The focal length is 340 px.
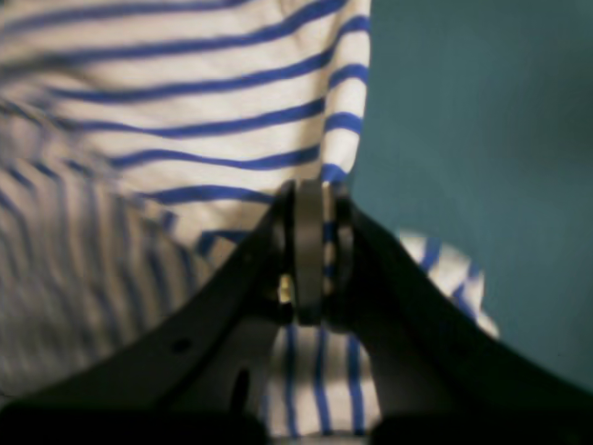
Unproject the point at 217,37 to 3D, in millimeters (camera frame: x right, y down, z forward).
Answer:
(-31, -74, 137)

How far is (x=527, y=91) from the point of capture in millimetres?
121

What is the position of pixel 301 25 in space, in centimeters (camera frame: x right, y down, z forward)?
(0.2, -7.6, 13.0)

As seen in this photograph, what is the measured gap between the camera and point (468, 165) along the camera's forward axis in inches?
5.20

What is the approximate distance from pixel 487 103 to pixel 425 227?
0.176 ft

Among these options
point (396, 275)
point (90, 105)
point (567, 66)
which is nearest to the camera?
point (396, 275)

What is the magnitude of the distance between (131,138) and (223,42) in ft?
0.189

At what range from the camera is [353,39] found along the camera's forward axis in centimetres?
12.3

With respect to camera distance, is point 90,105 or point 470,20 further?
point 90,105

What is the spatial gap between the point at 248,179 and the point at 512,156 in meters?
0.107

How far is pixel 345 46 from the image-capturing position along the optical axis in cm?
12.4

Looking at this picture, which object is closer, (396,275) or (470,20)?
(396,275)

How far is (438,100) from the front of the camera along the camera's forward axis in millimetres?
129

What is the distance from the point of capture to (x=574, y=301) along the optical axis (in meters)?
0.135

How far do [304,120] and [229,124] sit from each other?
32 mm

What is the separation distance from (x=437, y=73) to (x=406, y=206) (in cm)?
5.3

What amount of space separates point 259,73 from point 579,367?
0.620 feet

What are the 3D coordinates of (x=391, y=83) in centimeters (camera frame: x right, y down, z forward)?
(3.8, -5.5, 13.1)

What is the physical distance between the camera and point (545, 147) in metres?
0.123

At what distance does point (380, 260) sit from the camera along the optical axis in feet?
0.255

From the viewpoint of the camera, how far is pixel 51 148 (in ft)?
0.530

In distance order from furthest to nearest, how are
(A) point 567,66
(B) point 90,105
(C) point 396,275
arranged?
1. (B) point 90,105
2. (A) point 567,66
3. (C) point 396,275

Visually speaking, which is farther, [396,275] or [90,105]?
[90,105]
